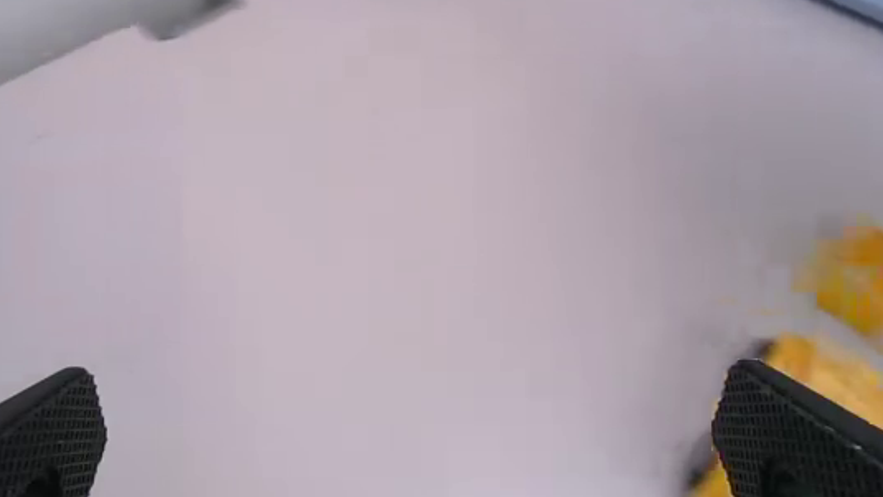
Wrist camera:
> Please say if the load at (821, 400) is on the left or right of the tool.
right
